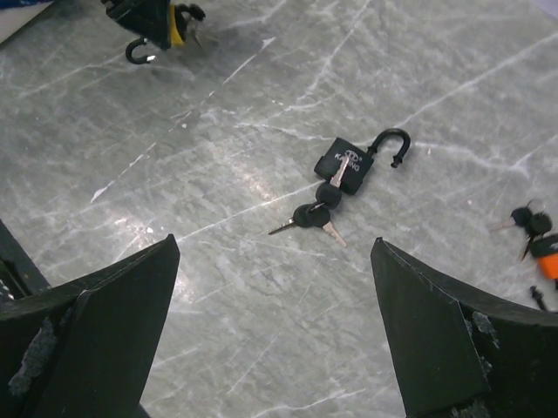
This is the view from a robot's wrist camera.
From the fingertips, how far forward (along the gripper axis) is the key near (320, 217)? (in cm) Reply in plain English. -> The gripper's remaining advance to be level with the key near (320, 217) is 16.3 centimeters.
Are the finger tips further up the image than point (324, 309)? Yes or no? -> Yes.
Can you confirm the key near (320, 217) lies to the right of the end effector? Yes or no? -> yes
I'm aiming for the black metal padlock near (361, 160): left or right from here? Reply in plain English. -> To reach the black metal padlock near (361, 160), the hand has to go right.
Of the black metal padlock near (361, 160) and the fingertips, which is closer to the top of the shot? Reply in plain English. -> The black metal padlock near (361, 160) is closer to the top edge than the fingertips.
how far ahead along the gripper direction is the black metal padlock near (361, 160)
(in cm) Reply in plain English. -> Depth-wise, along the approach, the black metal padlock near (361, 160) lies in front of the fingers by 21.6 centimeters.
